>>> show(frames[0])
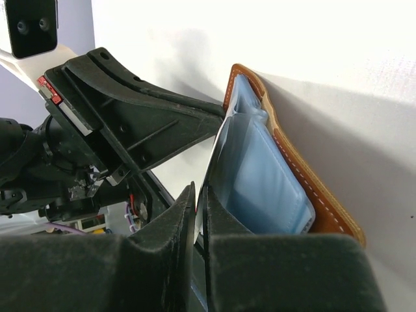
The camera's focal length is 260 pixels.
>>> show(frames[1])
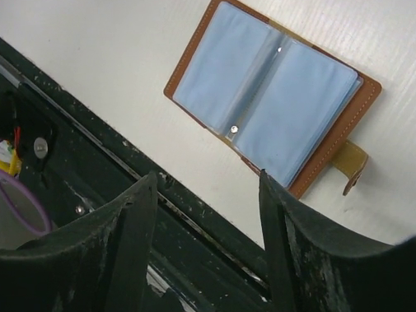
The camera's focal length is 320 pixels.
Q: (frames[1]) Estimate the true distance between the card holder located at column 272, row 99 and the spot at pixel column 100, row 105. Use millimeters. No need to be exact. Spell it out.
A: two hundred eight millimetres
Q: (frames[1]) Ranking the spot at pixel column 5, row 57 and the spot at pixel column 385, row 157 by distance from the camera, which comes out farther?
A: the spot at pixel column 5, row 57
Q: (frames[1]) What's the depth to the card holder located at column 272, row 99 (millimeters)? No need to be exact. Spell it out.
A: two hundred thirty-nine millimetres
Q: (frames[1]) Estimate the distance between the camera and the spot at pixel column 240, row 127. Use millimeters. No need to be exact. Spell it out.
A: two hundred fifty-nine millimetres
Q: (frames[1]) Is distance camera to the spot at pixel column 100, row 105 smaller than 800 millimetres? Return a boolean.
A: true
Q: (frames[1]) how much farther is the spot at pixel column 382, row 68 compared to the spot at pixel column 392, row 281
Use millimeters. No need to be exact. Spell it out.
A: one hundred sixty-six millimetres
